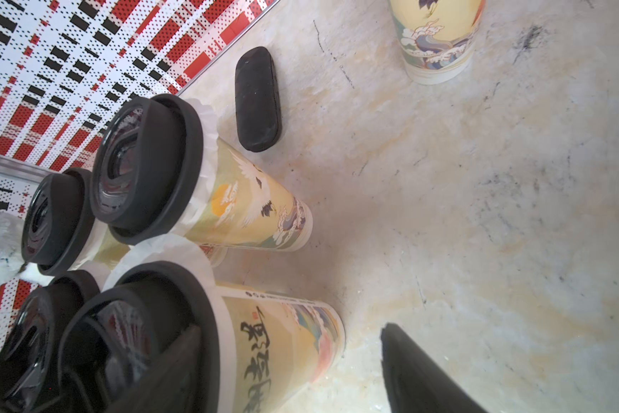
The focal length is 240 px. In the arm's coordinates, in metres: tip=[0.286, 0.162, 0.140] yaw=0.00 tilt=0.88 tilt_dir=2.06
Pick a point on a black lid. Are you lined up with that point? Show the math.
Black lid: at (58, 220)
Where the gripper would land if lowered vertically: (370, 313)
Gap right in the picture ≈ -0.186 m
Gap up in the picture ≈ 0.063 m
Picture right, in the arm's axes = (cos(yaw), sin(yaw)) = (cos(0.00), sin(0.00)) = (1.000, 0.000)
Picture up, in the arm's axes = (-sin(yaw), cos(yaw)) = (0.000, 1.000)
Move = gap right × picture right + gap up × picture up = -0.186 × (1.000, 0.000) + 0.063 × (0.000, 1.000) = (-0.186, 0.063) m
Target = tip + move = (0.286, 0.162) + (-0.186, 0.063) = (0.100, 0.225) m
Distance to move = √((-0.186)² + 0.063²) = 0.196 m
Lined up (within 0.02 m)? 0.196 ≥ 0.02, so no
